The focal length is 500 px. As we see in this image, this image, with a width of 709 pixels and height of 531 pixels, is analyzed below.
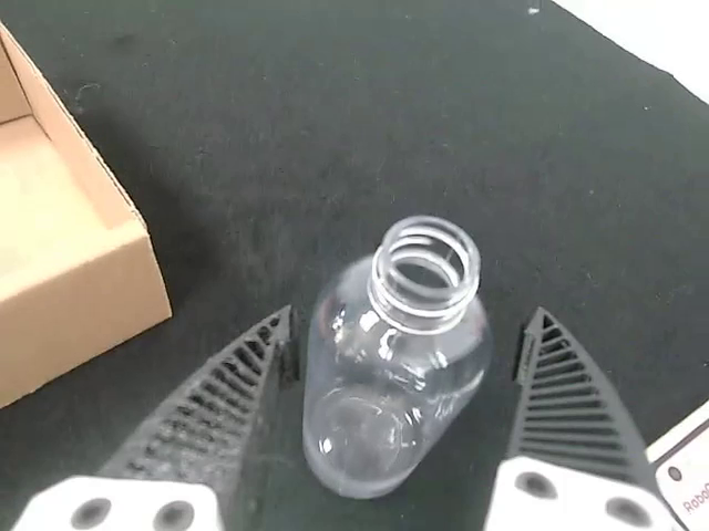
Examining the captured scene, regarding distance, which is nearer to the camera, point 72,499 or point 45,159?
point 72,499

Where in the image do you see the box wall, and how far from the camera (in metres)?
(78,277), 0.148 metres

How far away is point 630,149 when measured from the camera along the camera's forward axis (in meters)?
0.286

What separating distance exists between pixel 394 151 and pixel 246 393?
188mm

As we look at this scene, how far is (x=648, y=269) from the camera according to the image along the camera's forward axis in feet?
0.774

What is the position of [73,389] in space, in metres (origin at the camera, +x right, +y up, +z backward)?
(-0.095, -0.045, -0.175)

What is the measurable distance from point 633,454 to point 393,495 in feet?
0.331

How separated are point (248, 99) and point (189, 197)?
7.7 centimetres

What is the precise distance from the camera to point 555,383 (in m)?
0.102

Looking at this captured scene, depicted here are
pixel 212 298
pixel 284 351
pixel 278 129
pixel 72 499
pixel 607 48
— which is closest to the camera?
pixel 72 499

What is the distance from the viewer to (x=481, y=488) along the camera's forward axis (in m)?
0.171

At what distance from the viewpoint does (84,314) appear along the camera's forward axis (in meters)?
0.161

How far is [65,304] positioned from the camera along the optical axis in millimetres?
152

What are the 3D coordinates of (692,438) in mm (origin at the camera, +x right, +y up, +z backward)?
(127, -66, -185)

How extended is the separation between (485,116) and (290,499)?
227 millimetres

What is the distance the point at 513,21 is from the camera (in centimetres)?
35.7

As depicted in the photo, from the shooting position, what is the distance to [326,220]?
9.12 inches

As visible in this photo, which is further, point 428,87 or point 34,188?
point 428,87
